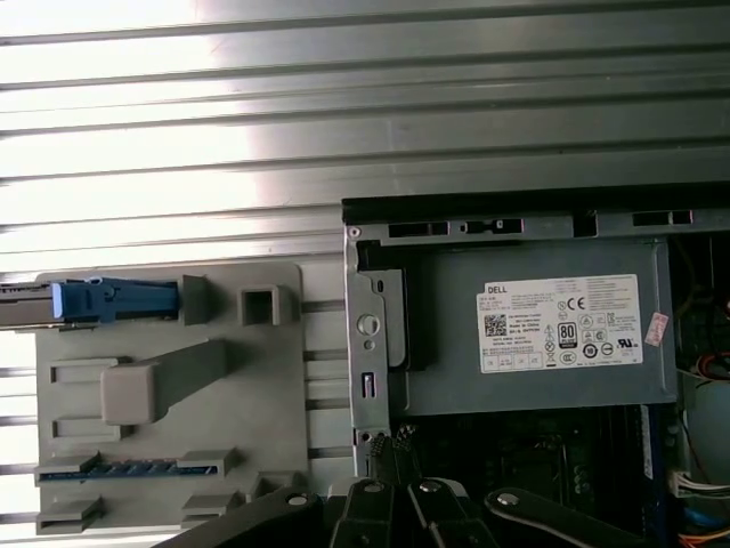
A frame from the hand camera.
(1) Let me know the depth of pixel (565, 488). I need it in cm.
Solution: 34.5 centimeters
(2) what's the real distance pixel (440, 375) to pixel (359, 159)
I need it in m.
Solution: 0.220 meters
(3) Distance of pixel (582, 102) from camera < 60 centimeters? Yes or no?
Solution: Yes
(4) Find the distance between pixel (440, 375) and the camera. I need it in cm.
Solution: 21.1 centimeters
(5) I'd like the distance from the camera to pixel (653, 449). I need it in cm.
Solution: 32.3 centimeters
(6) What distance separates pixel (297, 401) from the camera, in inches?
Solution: 14.3 inches
